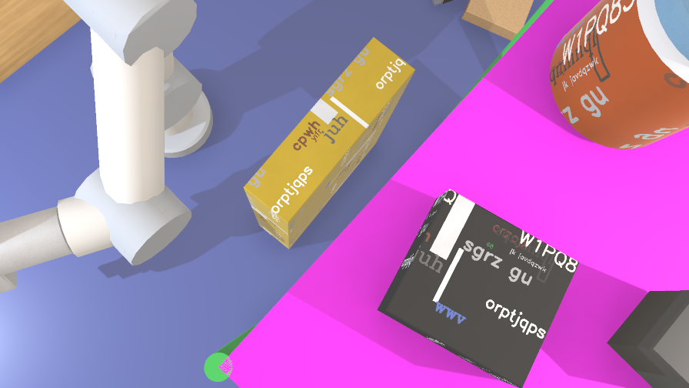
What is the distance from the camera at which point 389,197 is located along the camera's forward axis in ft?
1.074

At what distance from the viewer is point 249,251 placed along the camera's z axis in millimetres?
794

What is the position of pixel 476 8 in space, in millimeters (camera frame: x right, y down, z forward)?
(204, -288, 871)

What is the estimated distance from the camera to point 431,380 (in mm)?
310

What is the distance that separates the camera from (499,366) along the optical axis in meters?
0.286

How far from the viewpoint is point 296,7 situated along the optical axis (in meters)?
0.870

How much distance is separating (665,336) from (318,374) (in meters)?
0.180

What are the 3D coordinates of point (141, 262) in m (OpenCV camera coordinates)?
(-0.230, 0.077, 0.636)

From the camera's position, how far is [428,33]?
883mm

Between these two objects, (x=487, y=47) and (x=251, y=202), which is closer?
(x=251, y=202)

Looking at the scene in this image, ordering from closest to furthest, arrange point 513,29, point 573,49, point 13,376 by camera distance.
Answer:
1. point 573,49
2. point 13,376
3. point 513,29

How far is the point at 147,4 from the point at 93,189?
0.217 metres

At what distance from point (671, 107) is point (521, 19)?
2.140 ft

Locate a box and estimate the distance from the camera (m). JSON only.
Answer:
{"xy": [327, 143], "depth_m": 0.546}

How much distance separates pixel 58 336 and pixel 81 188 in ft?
0.887

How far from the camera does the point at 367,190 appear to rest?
0.827 m

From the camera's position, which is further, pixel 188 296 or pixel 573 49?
pixel 188 296

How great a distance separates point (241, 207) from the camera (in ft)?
2.641
